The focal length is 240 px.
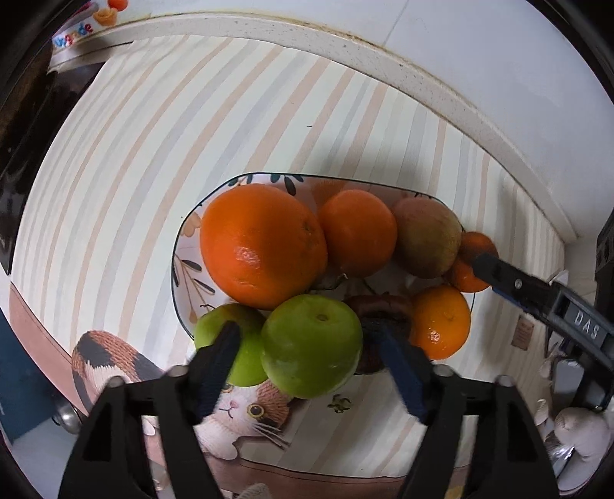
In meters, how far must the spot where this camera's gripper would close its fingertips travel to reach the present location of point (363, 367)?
0.053

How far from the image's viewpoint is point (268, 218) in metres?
0.119

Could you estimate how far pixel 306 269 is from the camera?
0.128 meters

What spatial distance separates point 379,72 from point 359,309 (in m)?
0.284

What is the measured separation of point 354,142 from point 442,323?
188 millimetres

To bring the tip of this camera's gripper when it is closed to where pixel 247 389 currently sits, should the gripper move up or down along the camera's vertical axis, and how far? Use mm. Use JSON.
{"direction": "down", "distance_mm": 83}

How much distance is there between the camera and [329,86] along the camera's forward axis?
0.218 meters

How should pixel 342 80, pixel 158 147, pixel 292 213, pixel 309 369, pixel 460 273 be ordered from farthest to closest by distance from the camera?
1. pixel 342 80
2. pixel 158 147
3. pixel 460 273
4. pixel 292 213
5. pixel 309 369

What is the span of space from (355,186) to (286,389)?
157 mm

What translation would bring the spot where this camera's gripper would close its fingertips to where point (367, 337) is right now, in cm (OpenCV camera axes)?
(3.6, 1.2, 0.4)

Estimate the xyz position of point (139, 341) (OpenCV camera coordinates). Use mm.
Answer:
(-162, 78, 174)

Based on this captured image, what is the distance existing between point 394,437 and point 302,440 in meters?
0.109

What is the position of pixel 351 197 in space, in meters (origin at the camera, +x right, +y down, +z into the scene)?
(0.029, -0.042, 0.151)

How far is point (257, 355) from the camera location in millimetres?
128

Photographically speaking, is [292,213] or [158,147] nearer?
[292,213]

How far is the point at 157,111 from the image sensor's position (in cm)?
18.8

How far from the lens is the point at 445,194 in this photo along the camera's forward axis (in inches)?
9.02

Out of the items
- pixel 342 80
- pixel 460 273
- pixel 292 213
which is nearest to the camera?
pixel 292 213

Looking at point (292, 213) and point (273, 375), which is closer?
point (273, 375)

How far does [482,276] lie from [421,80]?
0.245 metres

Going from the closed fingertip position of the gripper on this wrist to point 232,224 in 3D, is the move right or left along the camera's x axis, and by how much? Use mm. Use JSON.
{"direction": "left", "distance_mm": 39}

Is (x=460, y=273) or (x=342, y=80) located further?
(x=342, y=80)

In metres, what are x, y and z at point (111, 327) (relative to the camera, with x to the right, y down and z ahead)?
(-0.200, 0.068, 0.169)

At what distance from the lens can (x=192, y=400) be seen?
0.062m

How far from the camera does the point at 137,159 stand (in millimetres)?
183

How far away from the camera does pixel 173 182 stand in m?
0.189

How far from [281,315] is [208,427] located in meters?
0.180
